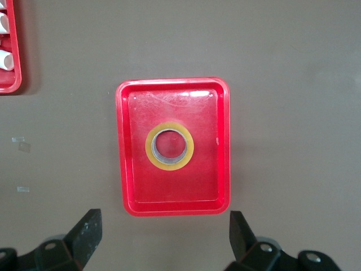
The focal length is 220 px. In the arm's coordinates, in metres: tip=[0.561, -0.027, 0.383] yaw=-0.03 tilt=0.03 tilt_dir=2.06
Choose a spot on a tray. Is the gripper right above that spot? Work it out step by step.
Tray: at (141, 186)
Going straight down, the gripper lands at: (178, 145)
Gap right in the image ≈ -0.097 m
Gap up in the image ≈ -0.104 m
Image right, in the arm's axes = (cos(yaw), sin(yaw)) = (cos(-0.03), sin(-0.03)) = (1.000, -0.030)
Image up, in the arm's axes = (-sin(yaw), cos(yaw)) = (0.030, 1.000)
Move = gap right · image right + gap up · image up = -0.097 · (1.000, -0.030) + (-0.104) · (0.030, 1.000) = (-0.100, -0.101) m
Goal = tip + move = (0.561, -0.027) + (-0.100, -0.101) = (0.461, -0.128) m
Length of the move = √((-0.100)² + (-0.101)²) = 0.142 m
Lined up (within 0.02 m)? 0.142 ≥ 0.02, so no
